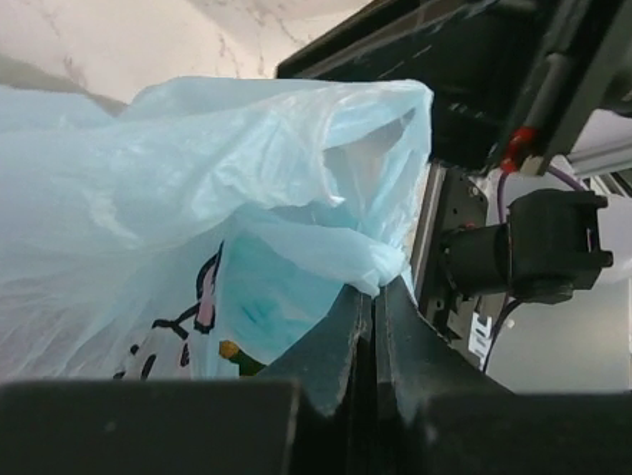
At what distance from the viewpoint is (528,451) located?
0.101 ft

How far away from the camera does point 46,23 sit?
0.32m

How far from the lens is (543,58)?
16.5 cm

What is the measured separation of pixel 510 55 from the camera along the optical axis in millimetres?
176

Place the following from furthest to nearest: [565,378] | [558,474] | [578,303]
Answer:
[578,303] > [565,378] > [558,474]

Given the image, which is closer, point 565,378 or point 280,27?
point 280,27

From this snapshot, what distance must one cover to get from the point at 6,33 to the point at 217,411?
33.3 cm

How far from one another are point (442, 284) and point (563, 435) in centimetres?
49.4

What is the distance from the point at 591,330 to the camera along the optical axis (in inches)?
29.68

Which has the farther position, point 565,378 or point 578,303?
point 578,303

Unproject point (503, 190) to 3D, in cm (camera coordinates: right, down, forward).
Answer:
(19.8, -5.0, 57.6)

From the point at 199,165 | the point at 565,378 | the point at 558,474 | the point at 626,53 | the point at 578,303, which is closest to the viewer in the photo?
the point at 558,474

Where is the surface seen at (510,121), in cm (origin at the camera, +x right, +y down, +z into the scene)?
(6.6, -3.9, 18.3)

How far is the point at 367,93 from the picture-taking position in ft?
0.43

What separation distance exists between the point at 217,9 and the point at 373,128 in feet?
1.02

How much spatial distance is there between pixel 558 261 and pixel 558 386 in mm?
311

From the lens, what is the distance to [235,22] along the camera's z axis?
410 mm

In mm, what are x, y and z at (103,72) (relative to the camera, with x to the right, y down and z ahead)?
(-123, -97, 337)

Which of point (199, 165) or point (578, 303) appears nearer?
point (199, 165)

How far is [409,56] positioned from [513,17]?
0.114 feet

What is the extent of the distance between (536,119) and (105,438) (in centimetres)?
18.4

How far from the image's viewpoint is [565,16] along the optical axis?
15.4cm

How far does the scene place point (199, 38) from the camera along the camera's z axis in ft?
1.27
